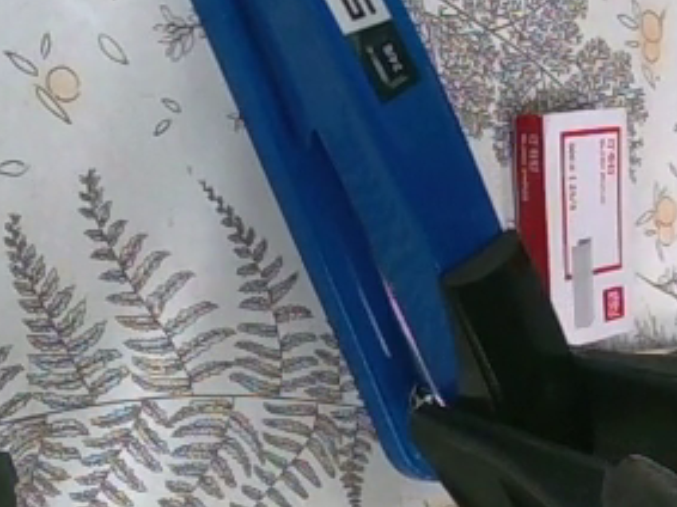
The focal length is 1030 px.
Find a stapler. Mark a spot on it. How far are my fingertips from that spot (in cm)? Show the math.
Where the fingertips would meet: pixel (310, 475), depth: about 14.9 cm
Stapler: pixel (345, 168), depth: about 23.2 cm
Ahead = object depth - fingertip depth = 23.2 - 14.9 = 8.3 cm
Right of the fingertips: about 0.7 cm
Down from the fingertips: about -5.9 cm
Straight-line distance = sqrt(ahead^2 + right^2 + down^2) = sqrt(8.3^2 + 0.7^2 + (-5.9)^2) = 10.2 cm
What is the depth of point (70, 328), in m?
0.22
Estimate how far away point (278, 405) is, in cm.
25.7
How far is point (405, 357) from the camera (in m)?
0.26
